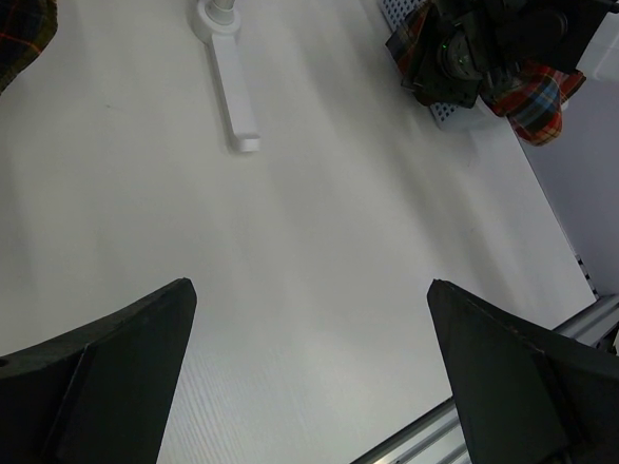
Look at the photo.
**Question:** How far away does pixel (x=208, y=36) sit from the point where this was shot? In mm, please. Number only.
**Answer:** 505

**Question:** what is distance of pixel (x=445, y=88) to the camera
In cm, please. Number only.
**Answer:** 51.2

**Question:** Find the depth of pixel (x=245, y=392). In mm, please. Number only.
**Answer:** 396

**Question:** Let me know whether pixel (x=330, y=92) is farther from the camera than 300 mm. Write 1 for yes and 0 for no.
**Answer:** 1

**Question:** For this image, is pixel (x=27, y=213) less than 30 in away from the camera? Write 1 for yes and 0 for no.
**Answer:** 1

